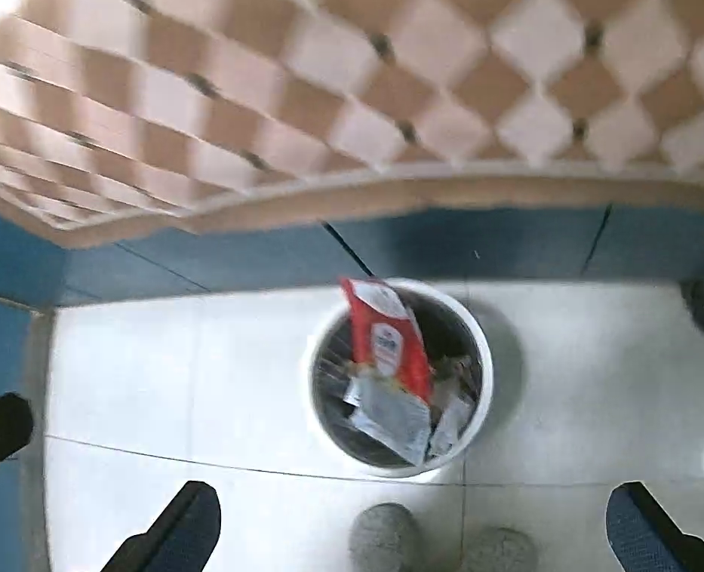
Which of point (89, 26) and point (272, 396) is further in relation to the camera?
point (272, 396)

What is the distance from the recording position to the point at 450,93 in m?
0.27

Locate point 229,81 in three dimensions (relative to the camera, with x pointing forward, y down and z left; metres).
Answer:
(0.276, -0.134, 0.082)

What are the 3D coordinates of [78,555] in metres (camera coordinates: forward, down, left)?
(0.989, 0.712, 0.809)

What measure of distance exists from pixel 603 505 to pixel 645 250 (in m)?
0.46

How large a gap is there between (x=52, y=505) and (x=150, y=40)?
1367 mm

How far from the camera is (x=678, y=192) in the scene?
1.032 feet

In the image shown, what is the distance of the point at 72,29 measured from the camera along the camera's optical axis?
0.22 meters

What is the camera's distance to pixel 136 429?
3.329 feet

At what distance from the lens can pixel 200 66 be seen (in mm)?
262

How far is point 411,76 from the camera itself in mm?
264

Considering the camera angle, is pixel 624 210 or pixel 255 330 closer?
pixel 624 210

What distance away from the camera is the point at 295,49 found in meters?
0.25

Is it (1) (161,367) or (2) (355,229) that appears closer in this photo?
(2) (355,229)

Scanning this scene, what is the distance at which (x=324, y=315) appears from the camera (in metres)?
0.93

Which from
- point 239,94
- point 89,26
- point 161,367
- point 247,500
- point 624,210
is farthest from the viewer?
point 161,367

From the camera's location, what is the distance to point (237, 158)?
35.6 centimetres

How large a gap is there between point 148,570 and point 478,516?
2.581ft

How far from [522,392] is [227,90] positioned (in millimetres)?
700

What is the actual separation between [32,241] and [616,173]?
804mm

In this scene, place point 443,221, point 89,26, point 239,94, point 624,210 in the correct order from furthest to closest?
1. point 443,221
2. point 624,210
3. point 239,94
4. point 89,26

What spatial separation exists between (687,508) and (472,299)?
1.902ft

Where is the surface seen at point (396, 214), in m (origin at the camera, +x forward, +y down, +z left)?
(0.542, -0.084, -0.051)
